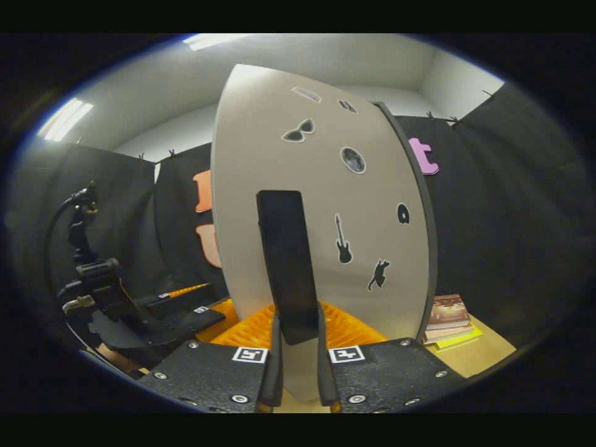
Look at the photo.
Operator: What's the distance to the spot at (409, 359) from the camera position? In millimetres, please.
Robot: 49 millimetres
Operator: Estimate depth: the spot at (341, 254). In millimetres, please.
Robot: 148 millimetres
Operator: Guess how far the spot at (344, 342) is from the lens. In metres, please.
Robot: 0.076 metres
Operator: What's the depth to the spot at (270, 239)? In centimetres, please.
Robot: 11.1 centimetres
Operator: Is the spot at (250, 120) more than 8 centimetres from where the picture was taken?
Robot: yes
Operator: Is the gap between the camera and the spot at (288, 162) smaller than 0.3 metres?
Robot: yes
